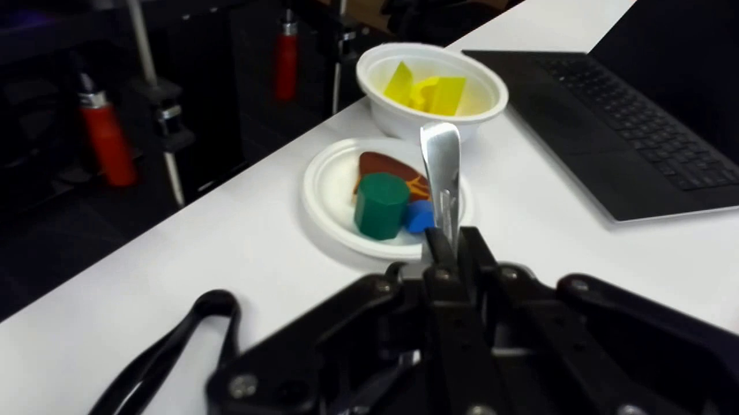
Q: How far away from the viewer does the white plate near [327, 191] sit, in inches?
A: 14.4
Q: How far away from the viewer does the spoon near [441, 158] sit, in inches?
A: 7.1
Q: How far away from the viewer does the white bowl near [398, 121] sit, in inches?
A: 15.6
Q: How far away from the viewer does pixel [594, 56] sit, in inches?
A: 26.6
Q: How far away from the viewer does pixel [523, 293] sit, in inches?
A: 4.6
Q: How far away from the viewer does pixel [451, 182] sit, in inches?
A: 7.1
